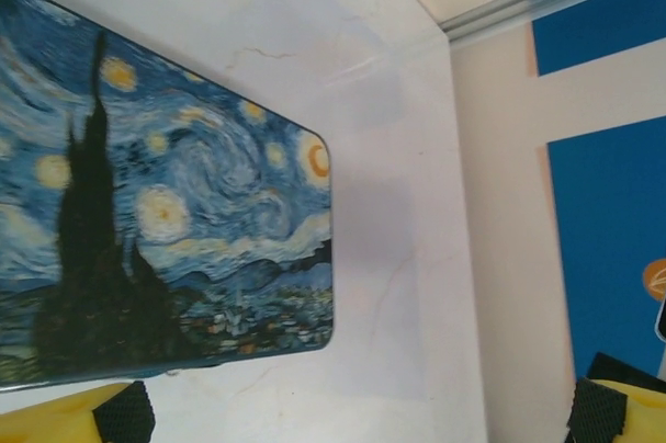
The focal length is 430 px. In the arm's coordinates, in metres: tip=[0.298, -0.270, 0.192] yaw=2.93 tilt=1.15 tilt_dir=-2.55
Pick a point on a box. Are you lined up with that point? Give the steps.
Box: at (165, 211)
Going straight down, the gripper lands at: (23, 385)
Gap right in the picture ≈ 0.011 m
Gap up in the picture ≈ 0.068 m
Picture right, in the arm's axes = (cos(yaw), sin(yaw)) = (cos(2.93), sin(2.93)) = (-0.978, 0.210)
Picture up, in the arm's axes = (-sin(yaw), cos(yaw)) = (-0.210, -0.978)
Move = gap right * picture right + gap up * picture up = 0.011 * (-0.978, 0.210) + 0.068 * (-0.210, -0.978) = (-0.025, -0.064) m
Target = tip + move = (0.298, -0.270) + (-0.025, -0.064) = (0.273, -0.334) m
Distance to move = sqrt((-0.025)^2 + (-0.064)^2) = 0.069 m
Lined up (within 0.02 m)? 0.069 >= 0.02, so no
